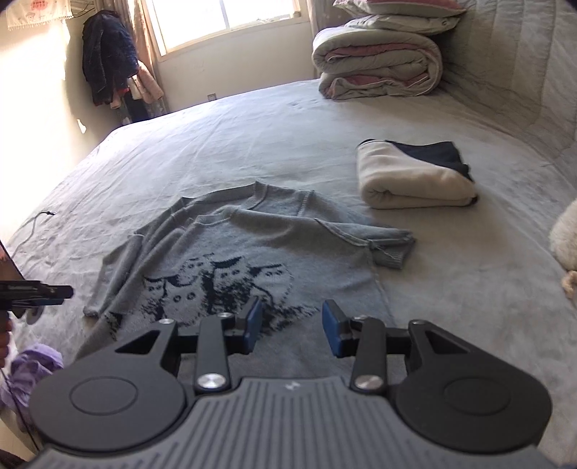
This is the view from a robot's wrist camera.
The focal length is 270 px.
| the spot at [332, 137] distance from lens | 64.6 centimeters |
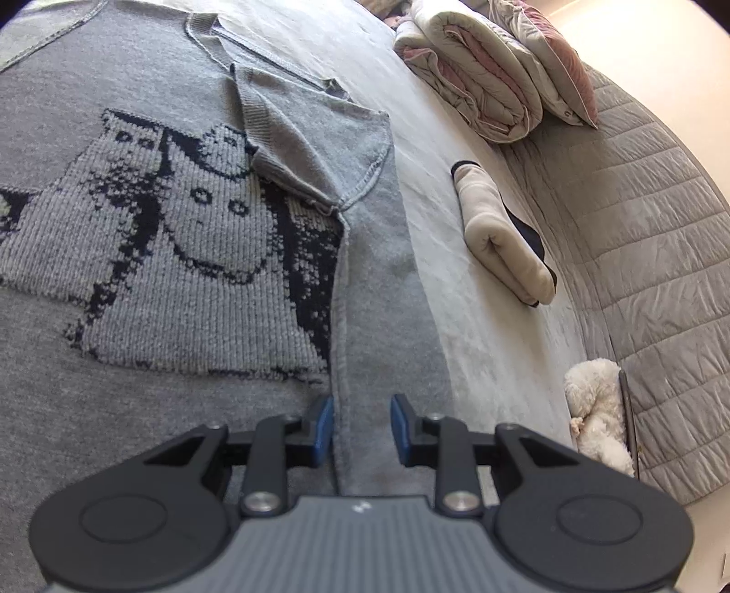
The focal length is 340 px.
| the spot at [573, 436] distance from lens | 45.7 centimeters |
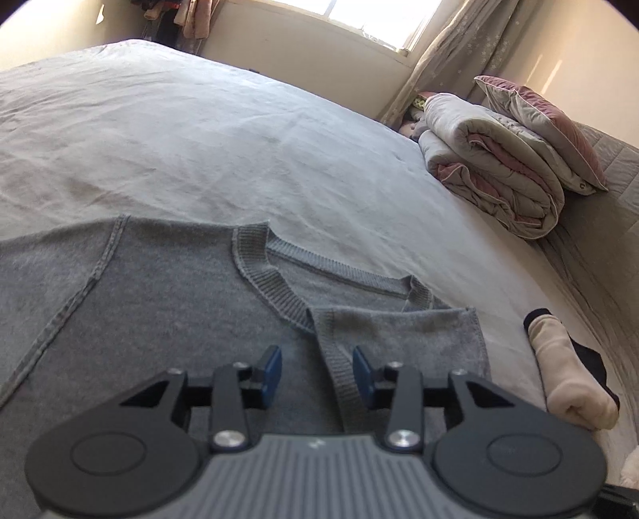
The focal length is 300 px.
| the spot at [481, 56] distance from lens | 151.5 centimeters |
